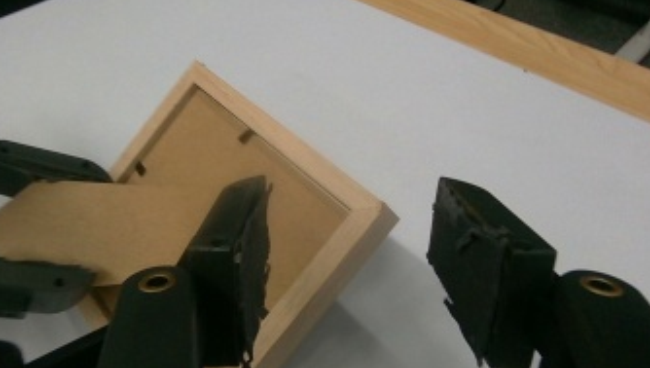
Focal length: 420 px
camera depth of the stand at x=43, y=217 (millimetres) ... 151
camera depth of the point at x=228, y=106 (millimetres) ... 184
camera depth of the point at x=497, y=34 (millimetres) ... 392
